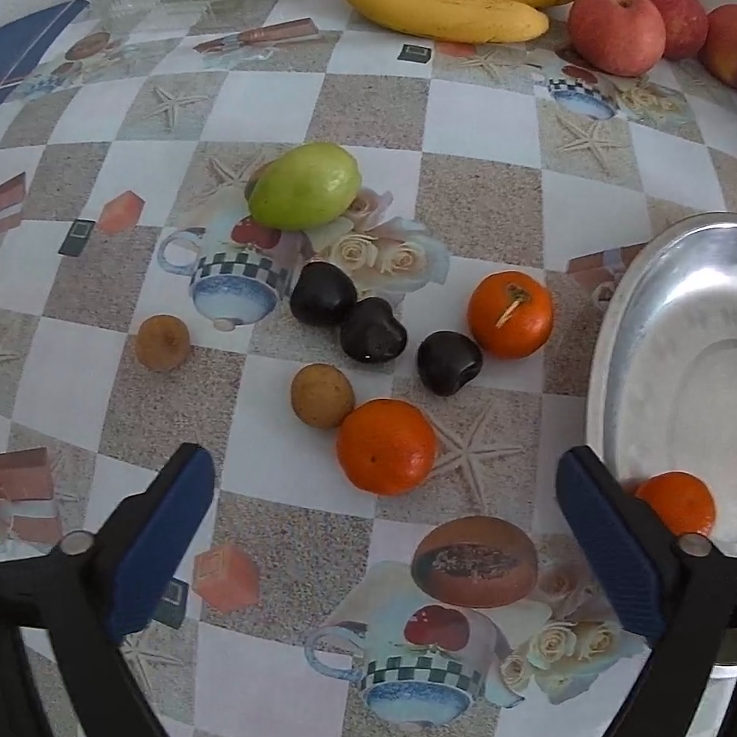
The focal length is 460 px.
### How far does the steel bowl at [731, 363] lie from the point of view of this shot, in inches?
around 7.7 inches

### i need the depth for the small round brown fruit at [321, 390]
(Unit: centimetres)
around 17.3 centimetres

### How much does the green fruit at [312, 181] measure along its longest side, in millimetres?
around 54 millimetres

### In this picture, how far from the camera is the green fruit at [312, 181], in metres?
around 0.197 metres

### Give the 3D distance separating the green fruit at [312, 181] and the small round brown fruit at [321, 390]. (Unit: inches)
around 3.6 inches

